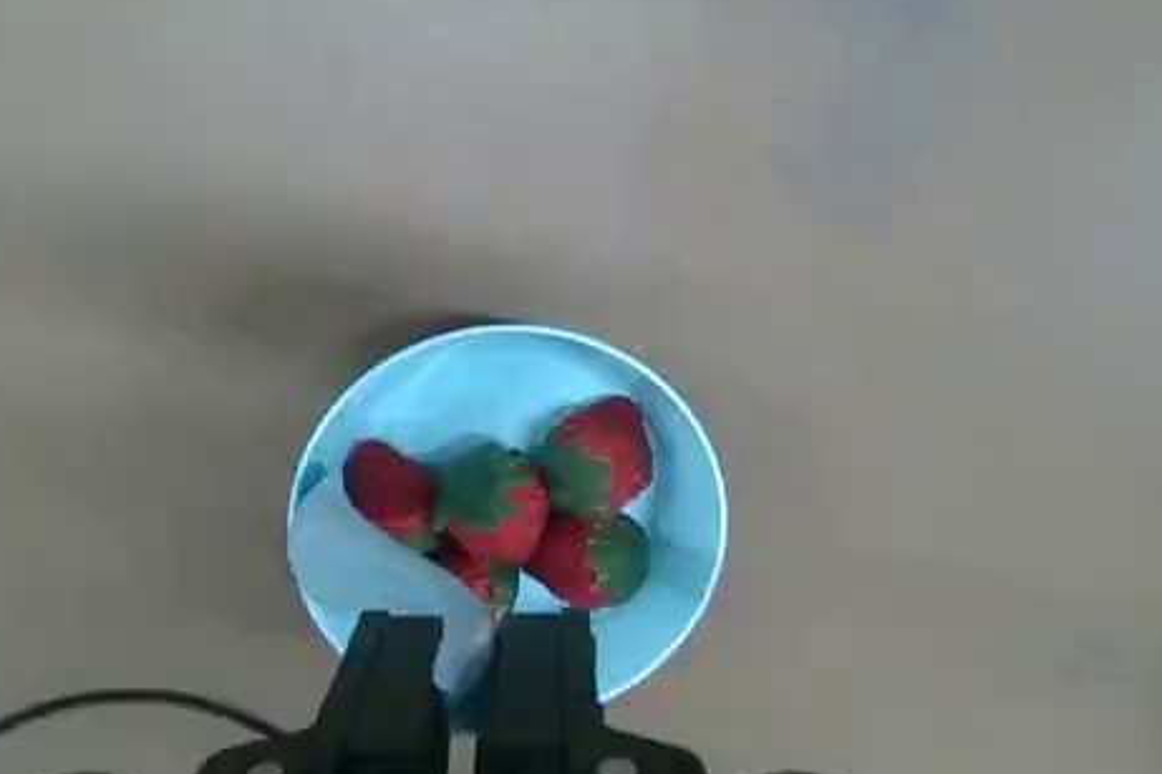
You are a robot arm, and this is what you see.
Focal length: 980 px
How distant is the strawberry at (593,460) from the blue bowl at (492,381)?
[A] 2.1 cm
[B] 4.0 cm
B
Can you tell how far the blue bowl is from the camera?
[A] 29.2 cm
[B] 43.1 cm
[C] 63.5 cm
A
distance from camera to the strawberry at (593,460)?
[A] 60.1 cm
[B] 27.4 cm
B
Any idea how wide the strawberry at (593,460) is?
[A] 1.8 cm
[B] 1.1 cm
[C] 0.6 cm
[D] 3.1 cm
D
